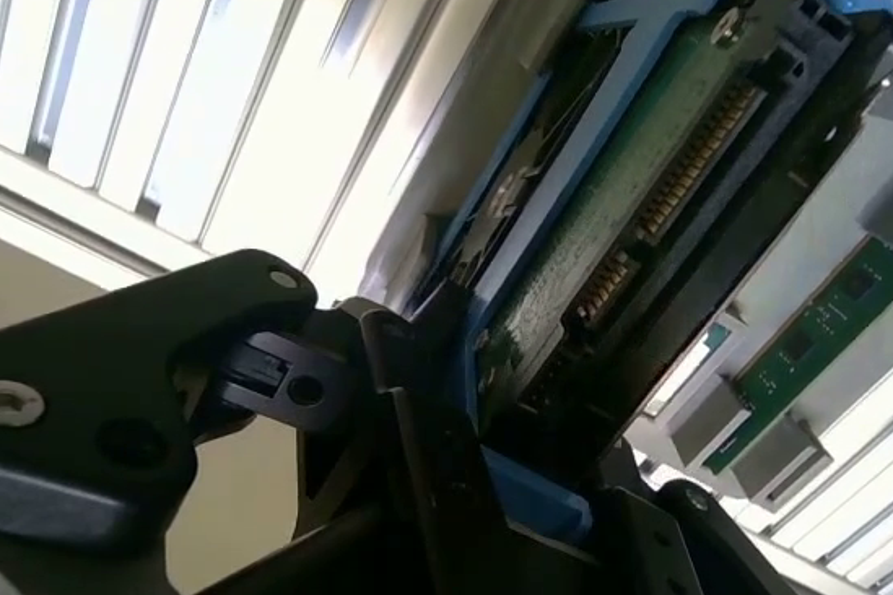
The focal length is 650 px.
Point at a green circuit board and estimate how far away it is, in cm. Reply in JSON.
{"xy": [879, 272], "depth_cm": 23.0}
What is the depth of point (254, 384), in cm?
10.4
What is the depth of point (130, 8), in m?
0.213
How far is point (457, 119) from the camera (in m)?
0.225
